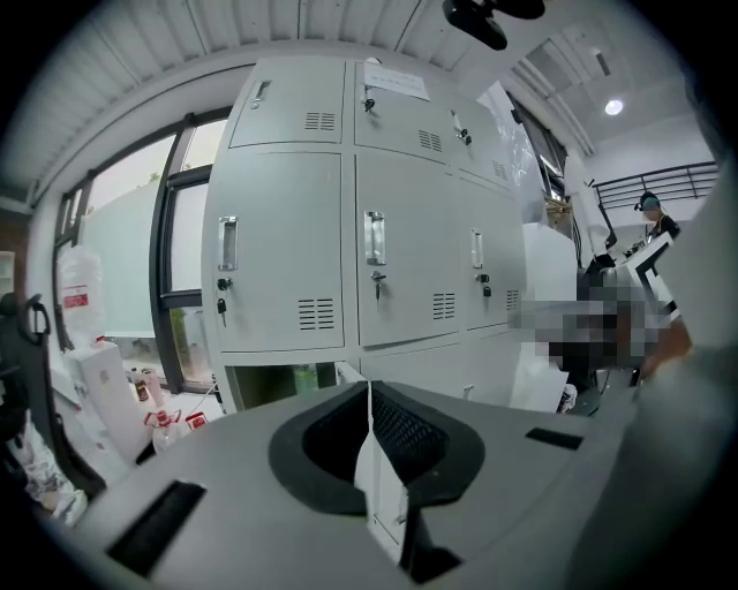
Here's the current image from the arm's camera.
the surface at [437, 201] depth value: 38.3 centimetres
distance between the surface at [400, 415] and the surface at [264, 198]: 40.1 centimetres
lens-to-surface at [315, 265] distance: 32.7 centimetres
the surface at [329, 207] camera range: 32.4 centimetres
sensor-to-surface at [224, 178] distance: 26.2 centimetres
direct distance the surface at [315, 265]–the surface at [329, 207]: 12.1 centimetres
